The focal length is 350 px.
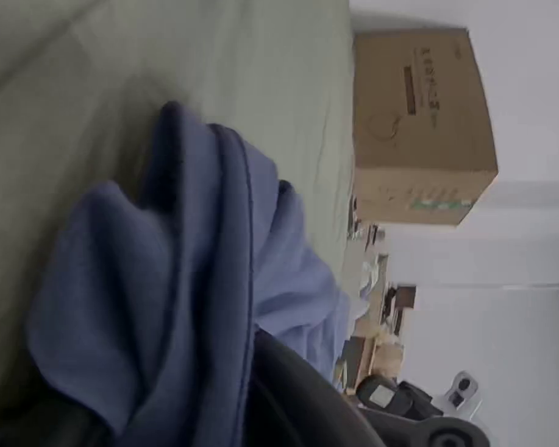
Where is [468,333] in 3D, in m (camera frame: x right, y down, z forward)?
(1.926, 1.152, 3.160)

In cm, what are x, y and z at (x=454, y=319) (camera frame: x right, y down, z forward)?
(177.6, 100.4, 322.6)

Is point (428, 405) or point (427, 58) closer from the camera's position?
point (428, 405)

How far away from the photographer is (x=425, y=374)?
3.137 metres

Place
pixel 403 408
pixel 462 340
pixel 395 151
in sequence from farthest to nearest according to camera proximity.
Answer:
1. pixel 462 340
2. pixel 395 151
3. pixel 403 408

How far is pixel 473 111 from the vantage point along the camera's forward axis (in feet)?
3.469

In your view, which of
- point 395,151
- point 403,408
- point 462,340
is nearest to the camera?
point 403,408

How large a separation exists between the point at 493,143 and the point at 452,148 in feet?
0.508

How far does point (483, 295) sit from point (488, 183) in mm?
2725

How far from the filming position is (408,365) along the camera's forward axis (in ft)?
10.497

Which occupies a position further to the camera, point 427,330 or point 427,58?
point 427,330

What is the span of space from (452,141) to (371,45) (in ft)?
1.644

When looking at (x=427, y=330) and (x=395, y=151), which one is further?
(x=427, y=330)

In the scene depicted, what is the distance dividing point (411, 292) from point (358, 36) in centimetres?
276.1

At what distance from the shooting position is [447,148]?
1.045 m

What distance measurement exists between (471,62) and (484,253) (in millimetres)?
2767

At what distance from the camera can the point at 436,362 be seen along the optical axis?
10.334ft

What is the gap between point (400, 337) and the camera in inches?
129.60

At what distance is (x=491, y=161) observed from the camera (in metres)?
0.998

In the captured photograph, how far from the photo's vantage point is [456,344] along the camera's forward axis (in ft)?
10.357

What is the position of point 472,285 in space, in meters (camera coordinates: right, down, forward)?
(1.981, 0.698, 3.267)

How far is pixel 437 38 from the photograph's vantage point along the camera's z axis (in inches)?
45.87

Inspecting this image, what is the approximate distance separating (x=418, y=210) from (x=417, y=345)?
242.7 cm
